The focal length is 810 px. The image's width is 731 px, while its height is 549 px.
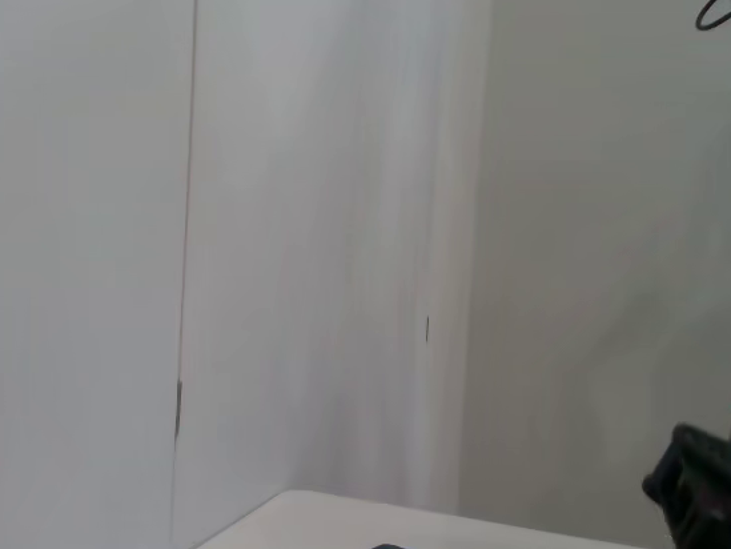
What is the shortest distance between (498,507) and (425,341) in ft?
1.69

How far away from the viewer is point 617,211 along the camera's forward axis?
1.55 m

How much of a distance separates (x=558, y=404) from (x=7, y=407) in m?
1.29

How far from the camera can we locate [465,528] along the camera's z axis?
77.3 centimetres

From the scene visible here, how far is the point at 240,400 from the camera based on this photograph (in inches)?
28.24

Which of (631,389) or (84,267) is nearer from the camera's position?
(84,267)

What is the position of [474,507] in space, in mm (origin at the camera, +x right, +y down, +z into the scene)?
(219, 468, 1651)

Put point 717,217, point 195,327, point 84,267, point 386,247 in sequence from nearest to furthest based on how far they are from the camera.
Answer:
point 84,267 < point 195,327 < point 386,247 < point 717,217

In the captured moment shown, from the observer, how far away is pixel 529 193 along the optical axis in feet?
5.26

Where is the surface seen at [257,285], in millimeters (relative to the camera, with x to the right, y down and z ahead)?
(-98, 10, 732)

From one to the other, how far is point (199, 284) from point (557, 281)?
1.08 meters

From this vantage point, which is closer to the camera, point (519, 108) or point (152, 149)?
point (152, 149)

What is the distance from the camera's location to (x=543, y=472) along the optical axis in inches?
63.26

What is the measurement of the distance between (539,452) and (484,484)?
0.13 m

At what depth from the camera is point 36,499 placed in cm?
48.2

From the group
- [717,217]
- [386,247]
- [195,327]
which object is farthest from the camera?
[717,217]

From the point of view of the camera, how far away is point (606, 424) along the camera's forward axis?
1.57 meters

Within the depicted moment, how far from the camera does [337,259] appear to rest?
3.000 ft

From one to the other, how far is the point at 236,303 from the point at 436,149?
0.66m

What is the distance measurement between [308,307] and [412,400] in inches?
17.92

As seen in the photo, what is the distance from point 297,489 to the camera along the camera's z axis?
0.85 metres

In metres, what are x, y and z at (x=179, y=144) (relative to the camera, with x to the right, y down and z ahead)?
(-0.138, -0.097, 0.599)
